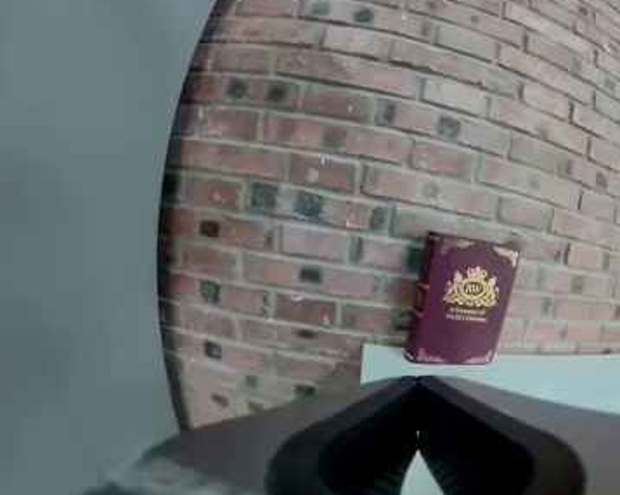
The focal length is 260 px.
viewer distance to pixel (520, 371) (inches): 13.2
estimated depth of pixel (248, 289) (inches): 18.5
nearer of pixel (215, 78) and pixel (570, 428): pixel (570, 428)
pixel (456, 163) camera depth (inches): 14.5
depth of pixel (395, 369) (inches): 14.6
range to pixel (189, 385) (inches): 21.0
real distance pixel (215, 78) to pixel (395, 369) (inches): 22.6
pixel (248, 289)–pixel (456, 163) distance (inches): 16.3
